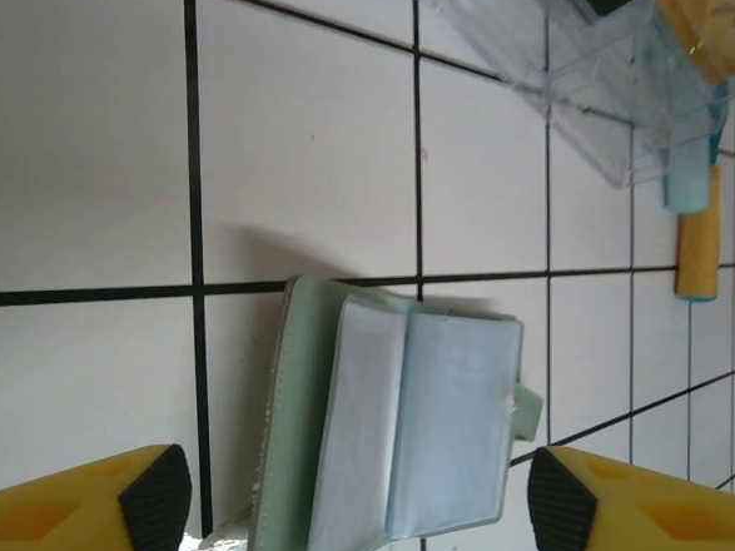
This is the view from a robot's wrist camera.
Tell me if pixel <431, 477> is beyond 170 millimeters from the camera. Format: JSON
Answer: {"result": true}
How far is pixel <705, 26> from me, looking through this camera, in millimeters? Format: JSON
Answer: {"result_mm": 264}
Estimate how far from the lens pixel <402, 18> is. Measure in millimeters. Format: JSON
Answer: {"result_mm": 214}
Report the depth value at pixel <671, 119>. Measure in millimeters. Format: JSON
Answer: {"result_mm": 349}
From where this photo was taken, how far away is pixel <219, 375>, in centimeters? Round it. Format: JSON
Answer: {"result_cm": 16}
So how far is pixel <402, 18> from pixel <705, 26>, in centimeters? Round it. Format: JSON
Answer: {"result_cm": 17}
